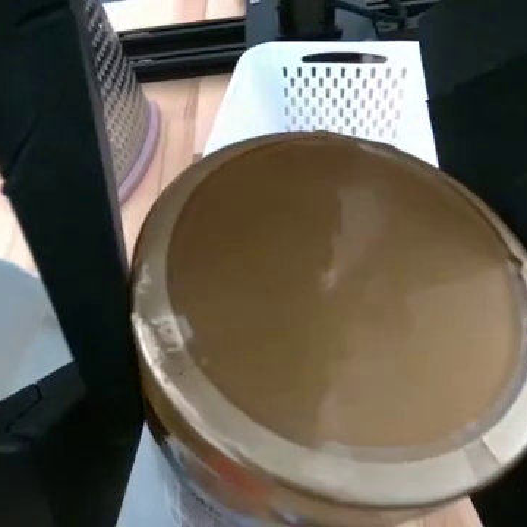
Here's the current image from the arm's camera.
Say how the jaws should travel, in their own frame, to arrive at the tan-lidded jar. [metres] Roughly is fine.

right by 0.00 meters, then up by 0.02 meters, then back by 0.04 meters

